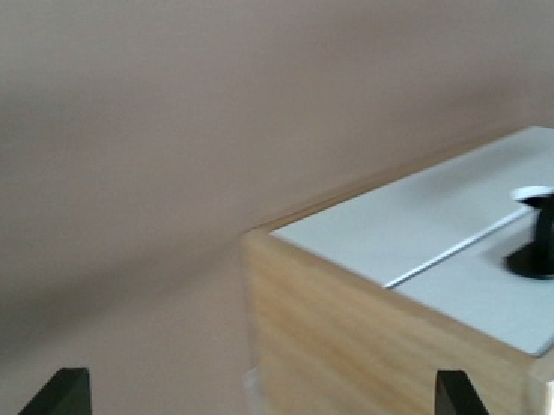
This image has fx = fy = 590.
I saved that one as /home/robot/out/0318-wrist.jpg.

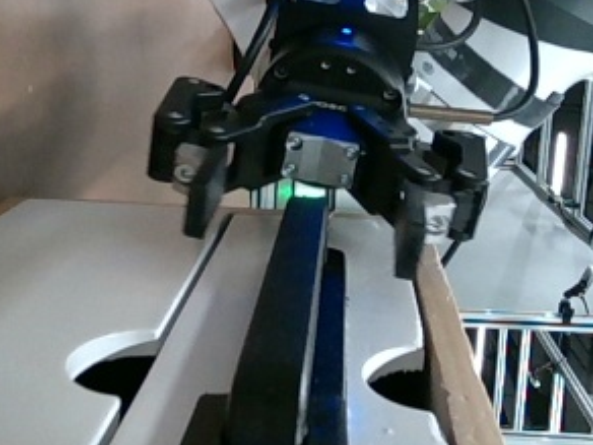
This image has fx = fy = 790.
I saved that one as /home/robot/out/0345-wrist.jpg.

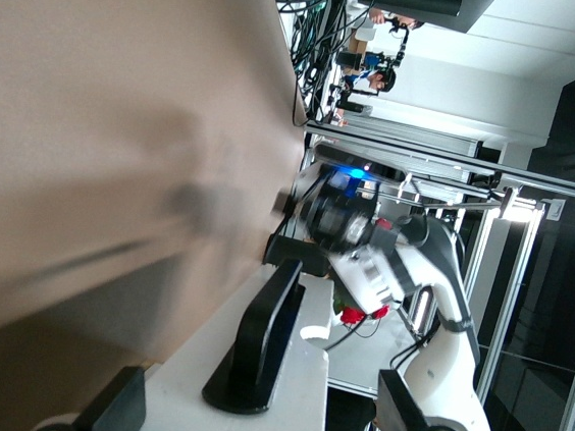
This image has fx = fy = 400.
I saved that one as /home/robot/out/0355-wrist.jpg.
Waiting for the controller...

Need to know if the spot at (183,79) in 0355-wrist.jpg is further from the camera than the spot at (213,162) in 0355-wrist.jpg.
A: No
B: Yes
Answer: A
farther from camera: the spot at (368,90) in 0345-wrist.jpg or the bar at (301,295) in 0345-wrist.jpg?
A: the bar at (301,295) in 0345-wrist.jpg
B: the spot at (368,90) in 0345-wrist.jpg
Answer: B
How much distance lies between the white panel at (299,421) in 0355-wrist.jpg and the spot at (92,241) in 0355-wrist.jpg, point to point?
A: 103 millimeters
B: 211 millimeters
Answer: B
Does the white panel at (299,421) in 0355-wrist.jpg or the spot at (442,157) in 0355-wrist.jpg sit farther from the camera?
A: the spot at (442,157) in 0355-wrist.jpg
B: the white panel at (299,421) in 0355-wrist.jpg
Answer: A
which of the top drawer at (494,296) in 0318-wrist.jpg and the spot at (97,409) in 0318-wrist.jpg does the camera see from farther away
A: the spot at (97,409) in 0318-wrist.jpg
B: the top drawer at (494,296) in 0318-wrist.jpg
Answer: A
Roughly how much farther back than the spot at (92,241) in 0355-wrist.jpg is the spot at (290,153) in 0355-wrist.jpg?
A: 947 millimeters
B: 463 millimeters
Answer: A
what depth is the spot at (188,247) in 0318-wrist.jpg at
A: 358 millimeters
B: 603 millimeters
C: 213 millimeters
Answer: A
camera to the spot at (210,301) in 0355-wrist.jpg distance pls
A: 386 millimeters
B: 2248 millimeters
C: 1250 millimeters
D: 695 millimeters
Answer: D
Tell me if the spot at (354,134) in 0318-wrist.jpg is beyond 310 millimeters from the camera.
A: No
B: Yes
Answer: B
